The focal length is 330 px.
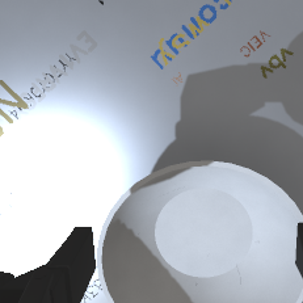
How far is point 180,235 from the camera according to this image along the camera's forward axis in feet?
0.746

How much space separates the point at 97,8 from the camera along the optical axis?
198 mm

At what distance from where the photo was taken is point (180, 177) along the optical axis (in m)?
0.204

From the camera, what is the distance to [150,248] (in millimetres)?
230

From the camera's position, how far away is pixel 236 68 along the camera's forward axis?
195 millimetres

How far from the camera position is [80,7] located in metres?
0.199
